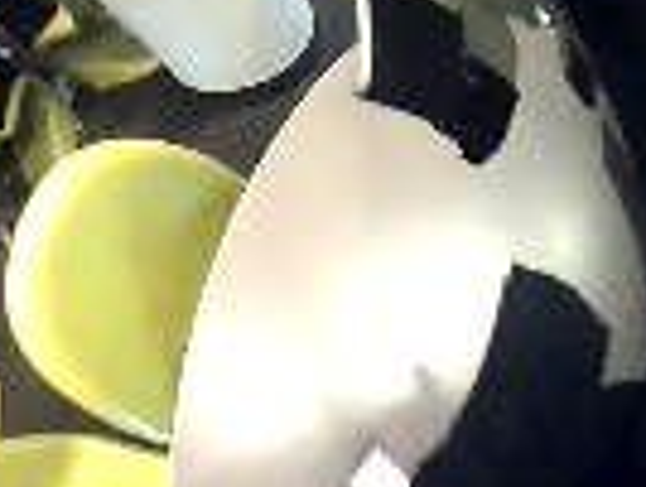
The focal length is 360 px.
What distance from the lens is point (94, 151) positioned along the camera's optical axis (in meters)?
0.441

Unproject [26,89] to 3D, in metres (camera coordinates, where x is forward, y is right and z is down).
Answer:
(1.428, -1.269, -0.896)

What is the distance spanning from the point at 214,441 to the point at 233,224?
22.0 centimetres

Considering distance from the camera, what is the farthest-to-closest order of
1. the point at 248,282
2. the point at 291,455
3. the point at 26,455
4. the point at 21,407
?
the point at 21,407
the point at 26,455
the point at 248,282
the point at 291,455

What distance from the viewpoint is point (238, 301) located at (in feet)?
1.213

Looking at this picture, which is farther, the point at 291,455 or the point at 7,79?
the point at 7,79

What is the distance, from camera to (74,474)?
56.7 centimetres

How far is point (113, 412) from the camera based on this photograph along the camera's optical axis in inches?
15.68

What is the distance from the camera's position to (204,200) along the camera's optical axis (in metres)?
0.575

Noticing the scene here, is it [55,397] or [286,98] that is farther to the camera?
[286,98]

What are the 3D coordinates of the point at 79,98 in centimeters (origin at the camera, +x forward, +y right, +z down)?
(200.5, -133.2, -101.7)

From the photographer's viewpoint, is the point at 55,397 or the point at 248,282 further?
the point at 55,397

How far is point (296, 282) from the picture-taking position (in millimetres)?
371

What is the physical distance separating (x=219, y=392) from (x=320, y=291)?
13.1 cm

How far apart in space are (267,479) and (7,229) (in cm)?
205.7

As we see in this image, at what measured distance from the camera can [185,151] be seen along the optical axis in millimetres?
554

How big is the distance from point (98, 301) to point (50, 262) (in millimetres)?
86

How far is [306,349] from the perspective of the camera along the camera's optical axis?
345 millimetres

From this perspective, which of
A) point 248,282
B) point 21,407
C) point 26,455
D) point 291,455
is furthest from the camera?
point 21,407

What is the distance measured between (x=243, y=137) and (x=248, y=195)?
4.168ft

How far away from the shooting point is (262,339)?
0.352 m

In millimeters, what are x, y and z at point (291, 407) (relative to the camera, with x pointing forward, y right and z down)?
(325, -16, 137)

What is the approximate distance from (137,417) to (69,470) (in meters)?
0.374
